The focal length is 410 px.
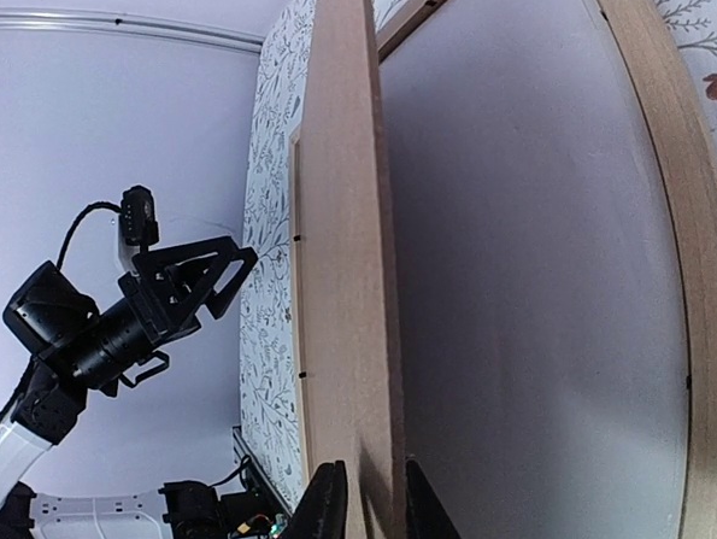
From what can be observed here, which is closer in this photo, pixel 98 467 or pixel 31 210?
pixel 31 210

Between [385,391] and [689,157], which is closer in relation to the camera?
[385,391]

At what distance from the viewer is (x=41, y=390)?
0.289 meters

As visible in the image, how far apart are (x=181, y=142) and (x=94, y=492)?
0.657 metres

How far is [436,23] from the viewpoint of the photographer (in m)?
0.239

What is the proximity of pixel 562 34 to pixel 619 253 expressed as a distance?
0.107m

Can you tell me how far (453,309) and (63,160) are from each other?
67.4 centimetres

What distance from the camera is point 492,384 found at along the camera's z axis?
197mm

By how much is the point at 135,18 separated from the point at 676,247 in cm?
81.8

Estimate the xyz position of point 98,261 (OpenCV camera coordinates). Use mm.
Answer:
(-436, -14, 594)

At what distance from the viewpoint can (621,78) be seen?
134 millimetres

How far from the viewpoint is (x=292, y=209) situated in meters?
0.425

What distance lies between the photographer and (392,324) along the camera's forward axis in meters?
0.077

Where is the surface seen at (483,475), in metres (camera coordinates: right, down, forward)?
(0.067, 0.110, 0.194)

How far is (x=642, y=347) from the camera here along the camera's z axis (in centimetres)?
12.8

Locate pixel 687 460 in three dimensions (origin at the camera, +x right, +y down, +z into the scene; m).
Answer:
(0.120, 0.070, 0.105)

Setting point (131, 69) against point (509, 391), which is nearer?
point (509, 391)

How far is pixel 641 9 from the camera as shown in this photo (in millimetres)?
119

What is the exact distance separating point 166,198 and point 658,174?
27.25 inches

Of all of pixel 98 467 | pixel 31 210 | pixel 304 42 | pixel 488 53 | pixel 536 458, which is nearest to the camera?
pixel 536 458

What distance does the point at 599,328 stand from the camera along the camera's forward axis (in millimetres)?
146

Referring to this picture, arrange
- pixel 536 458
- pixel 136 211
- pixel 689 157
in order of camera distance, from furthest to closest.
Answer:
1. pixel 136 211
2. pixel 536 458
3. pixel 689 157

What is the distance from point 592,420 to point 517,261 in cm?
8.2
